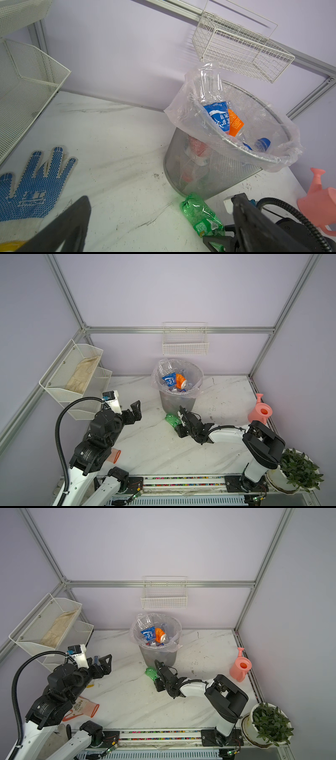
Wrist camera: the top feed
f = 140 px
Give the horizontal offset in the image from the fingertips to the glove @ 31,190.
12.6 in left
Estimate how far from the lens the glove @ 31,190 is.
13.6 in
